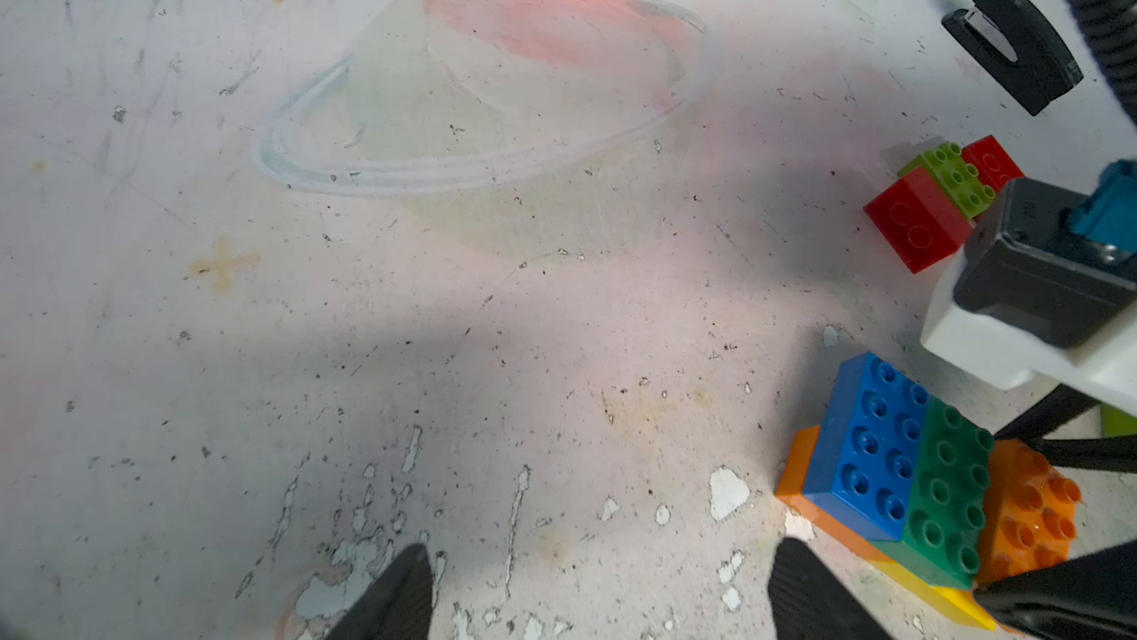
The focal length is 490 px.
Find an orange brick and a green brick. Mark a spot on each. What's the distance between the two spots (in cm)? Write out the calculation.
Orange brick: at (1032, 498), depth ≈ 19.1 cm
Green brick: at (935, 549), depth ≈ 18.5 cm
Difference across the image ≈ 4.5 cm
Depth difference = 19.1 − 18.5 = 0.6 cm
Total distance = √(difference across the image² + depth difference²) = √(4.5² + 0.6²) = 4.5 cm
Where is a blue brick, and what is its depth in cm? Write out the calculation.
Position in the image: (858, 485)
Edge pixels: (847, 527), (892, 367)
Apparent size = √((892 − 847)² + (527 − 367)²) = 166 px
Physical size ≈ 6.4 cm
Distance from the camera = focal length × physical size ÷ apparent size = 490 × 6.4 ÷ 166 = 18.9 cm
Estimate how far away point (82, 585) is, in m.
0.157
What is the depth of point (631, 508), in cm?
20.4
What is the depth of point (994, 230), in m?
0.126
